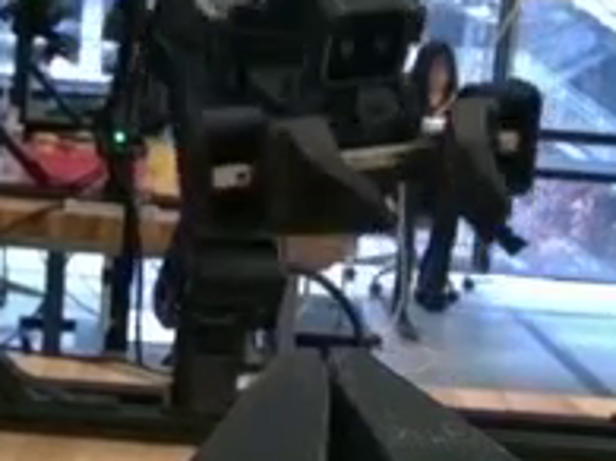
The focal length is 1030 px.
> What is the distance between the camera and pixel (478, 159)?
It's about 49.3 centimetres away.
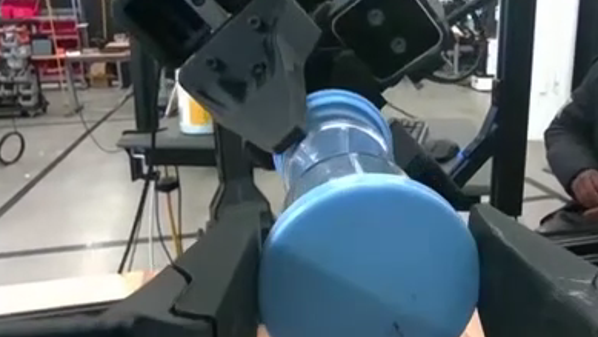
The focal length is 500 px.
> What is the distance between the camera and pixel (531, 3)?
It's about 59.2 centimetres away.
